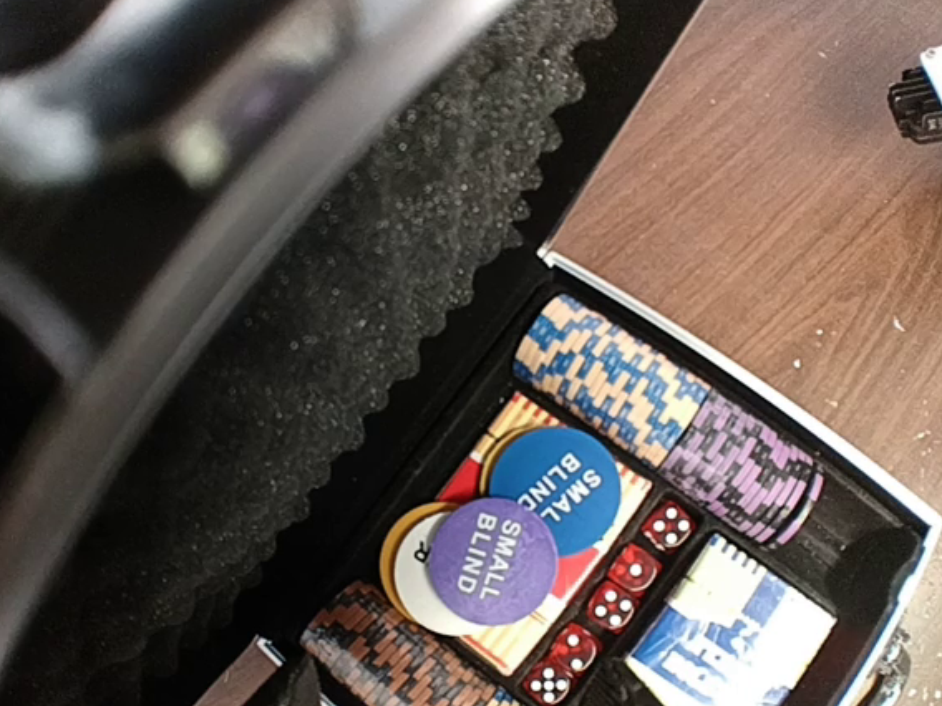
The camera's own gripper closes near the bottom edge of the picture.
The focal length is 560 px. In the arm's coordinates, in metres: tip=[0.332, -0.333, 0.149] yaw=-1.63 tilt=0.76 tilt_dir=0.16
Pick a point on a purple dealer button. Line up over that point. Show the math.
Purple dealer button: at (493, 556)
Going straight down, the gripper lands at: (513, 630)
Offset right in the image ≈ -0.006 m
Offset up in the image ≈ 0.028 m
Image right, in the arm's axes = (cos(yaw), sin(yaw)) = (cos(-1.63), sin(-1.63)) = (-0.059, -0.998)
Image up, in the arm's axes = (-sin(yaw), cos(yaw)) = (0.998, -0.059)
Move = offset right × image right + offset up × image up = -0.006 × (-0.059, -0.998) + 0.028 × (0.998, -0.059) = (0.028, 0.004) m
New position = tip + move = (0.332, -0.333) + (0.028, 0.004) = (0.360, -0.329) m
Distance to move = √(0.028² + 0.004²) = 0.028 m
Lined up before the move (within 0.02 m)? 0.028 ≥ 0.02, so no
